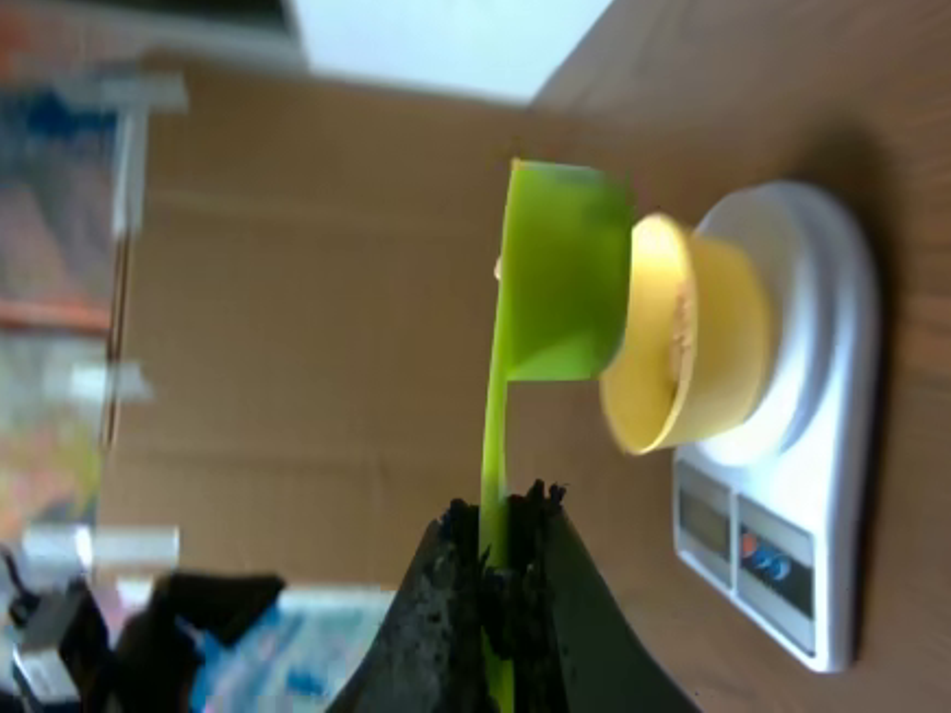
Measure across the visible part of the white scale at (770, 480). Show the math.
Physical size ≈ 21.7 cm
Edge pixels: (758, 624), (795, 183)
Size in the image = √((795 − 758)² + (624 − 183)²) = 443 px
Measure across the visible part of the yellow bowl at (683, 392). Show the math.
Physical size ≈ 10.0 cm
Edge pixels: (669, 445), (713, 238)
Size in the image = √((713 − 669)² + (445 − 238)²) = 212 px
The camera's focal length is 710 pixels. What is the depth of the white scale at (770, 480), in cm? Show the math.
Depth = focal length × physical size ÷ size in the image = 710 × 21.7 ÷ 443 = 34.8 cm
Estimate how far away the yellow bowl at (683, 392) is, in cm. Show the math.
Depth = focal length × physical size ÷ size in the image = 710 × 10.0 ÷ 212 = 33.5 cm
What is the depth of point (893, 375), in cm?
29.9
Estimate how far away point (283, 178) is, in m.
1.09
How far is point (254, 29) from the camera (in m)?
1.06
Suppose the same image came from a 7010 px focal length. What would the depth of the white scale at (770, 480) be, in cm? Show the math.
Depth = focal length × physical size ÷ size in the image = 7010 × 21.7 ÷ 443 = 343.4 cm
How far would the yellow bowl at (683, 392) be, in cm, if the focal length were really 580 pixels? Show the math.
Depth = focal length × physical size ÷ size in the image = 580 × 10.0 ÷ 212 = 27.4 cm
